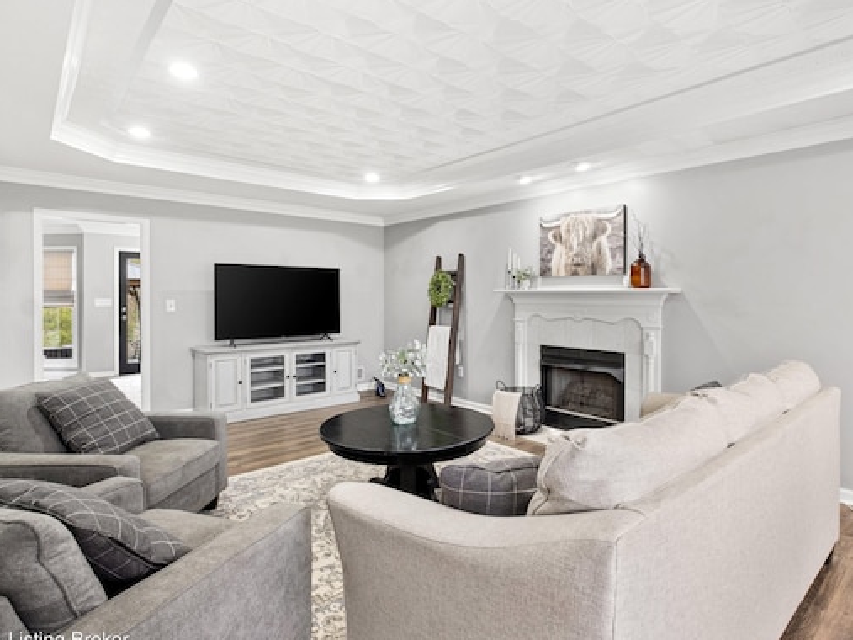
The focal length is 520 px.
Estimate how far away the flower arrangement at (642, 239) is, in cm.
425.4
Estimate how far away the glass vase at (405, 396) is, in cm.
320.5
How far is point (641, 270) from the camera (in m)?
4.145
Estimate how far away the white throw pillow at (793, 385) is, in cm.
227.5
